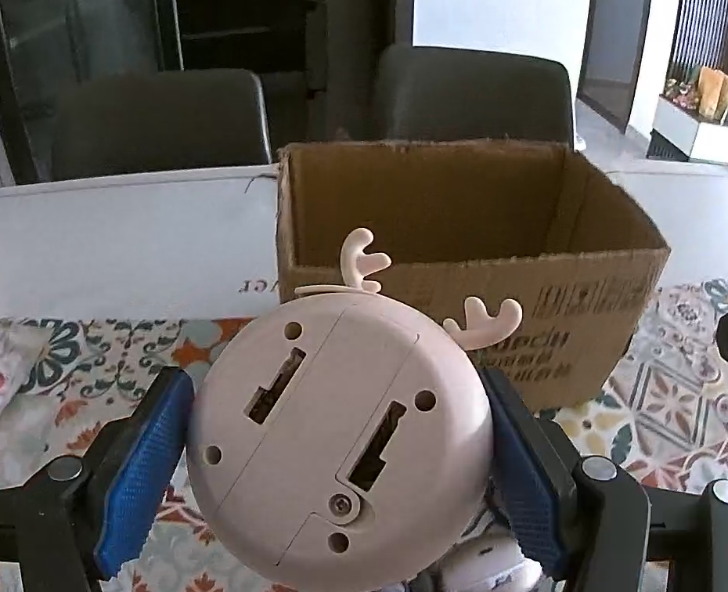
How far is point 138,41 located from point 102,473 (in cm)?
159.0

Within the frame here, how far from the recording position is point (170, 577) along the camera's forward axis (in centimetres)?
24.0

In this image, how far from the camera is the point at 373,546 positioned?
82 millimetres

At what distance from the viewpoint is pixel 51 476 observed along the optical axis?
0.221 feet

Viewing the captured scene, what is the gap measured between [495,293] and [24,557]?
226 millimetres

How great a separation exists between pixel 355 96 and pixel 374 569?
1.66 metres

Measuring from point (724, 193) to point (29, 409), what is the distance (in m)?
0.96

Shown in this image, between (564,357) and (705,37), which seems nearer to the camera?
(564,357)

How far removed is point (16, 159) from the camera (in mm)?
1413

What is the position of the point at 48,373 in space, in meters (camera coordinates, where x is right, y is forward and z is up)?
(-0.267, 0.346, -0.074)

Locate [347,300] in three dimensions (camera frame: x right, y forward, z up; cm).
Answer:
(-0.3, 10.4, -0.1)

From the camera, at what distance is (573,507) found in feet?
0.23

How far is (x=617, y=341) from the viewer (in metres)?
0.29

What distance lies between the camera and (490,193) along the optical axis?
1.154ft

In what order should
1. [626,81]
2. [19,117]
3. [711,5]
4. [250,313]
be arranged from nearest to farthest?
[250,313], [19,117], [711,5], [626,81]

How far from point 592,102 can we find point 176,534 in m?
3.76

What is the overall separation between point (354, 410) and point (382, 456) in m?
0.01

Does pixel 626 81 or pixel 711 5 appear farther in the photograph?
pixel 626 81

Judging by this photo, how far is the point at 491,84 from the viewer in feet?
2.48

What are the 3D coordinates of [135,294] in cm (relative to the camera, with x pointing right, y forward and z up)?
(-21.8, 42.6, -0.2)

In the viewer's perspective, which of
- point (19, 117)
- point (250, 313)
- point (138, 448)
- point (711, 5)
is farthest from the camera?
point (711, 5)

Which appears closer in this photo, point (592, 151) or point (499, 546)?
point (499, 546)

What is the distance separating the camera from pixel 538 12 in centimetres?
123.3
